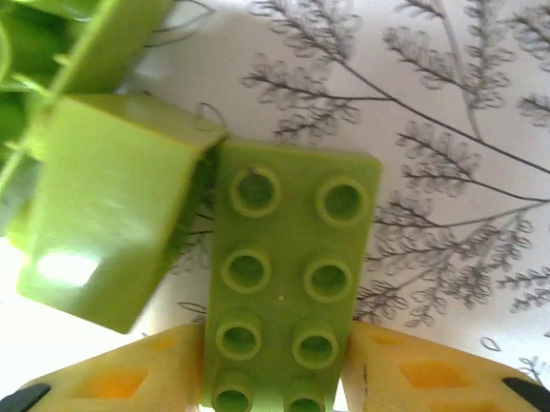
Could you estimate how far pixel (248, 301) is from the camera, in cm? 7.9 cm
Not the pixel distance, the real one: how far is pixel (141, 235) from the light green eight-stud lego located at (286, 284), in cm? 3.6 cm
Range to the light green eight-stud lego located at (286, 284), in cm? 7.8 cm
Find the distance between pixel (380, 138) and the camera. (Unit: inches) 3.1 in
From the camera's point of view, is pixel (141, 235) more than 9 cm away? no
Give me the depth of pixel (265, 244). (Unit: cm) 7.5 cm
